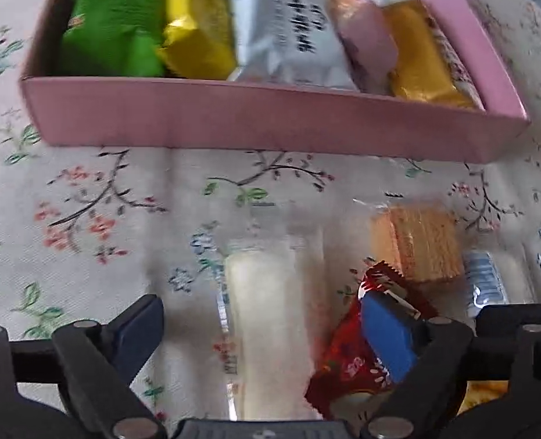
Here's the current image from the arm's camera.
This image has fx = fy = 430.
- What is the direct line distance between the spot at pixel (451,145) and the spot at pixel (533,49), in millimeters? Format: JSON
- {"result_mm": 215}
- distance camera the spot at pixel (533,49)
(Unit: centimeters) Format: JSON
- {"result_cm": 32.2}
